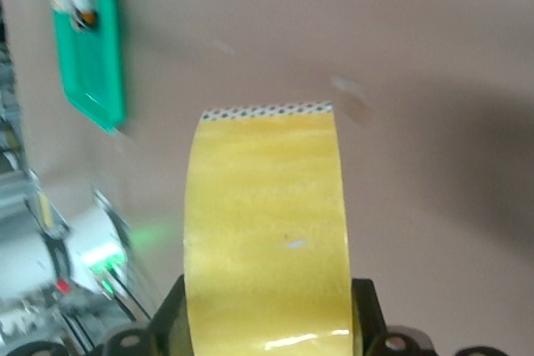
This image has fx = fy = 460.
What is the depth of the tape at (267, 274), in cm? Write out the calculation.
Physical size ≈ 4.6 cm
Opposite edges: (186, 254), (347, 243)
Size in the image = √((347 - 186)² + (254 - 243)²) = 161 px
Depth = focal length × physical size / size in the image = 460 × 4.6 / 161 = 13.1 cm
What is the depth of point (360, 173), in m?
0.47
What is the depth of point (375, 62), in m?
0.42
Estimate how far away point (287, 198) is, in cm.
13.4
